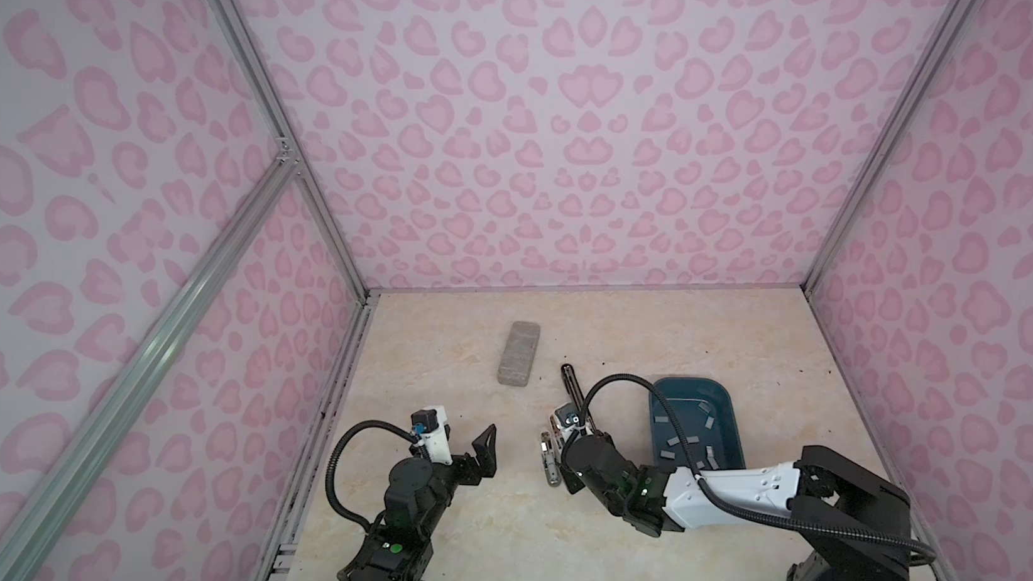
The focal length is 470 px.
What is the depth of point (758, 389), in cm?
104.0
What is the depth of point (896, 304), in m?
0.974
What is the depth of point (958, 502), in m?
0.831
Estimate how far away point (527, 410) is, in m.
1.010
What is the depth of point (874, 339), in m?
1.038
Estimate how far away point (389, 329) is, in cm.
116.5
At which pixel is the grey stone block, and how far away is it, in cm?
(517, 364), 104.6 cm
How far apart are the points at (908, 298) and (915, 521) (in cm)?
43.3
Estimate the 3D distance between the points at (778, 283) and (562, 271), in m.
0.584
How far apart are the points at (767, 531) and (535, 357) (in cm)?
57.8
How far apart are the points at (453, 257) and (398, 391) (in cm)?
36.6
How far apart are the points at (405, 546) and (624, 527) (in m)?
0.399
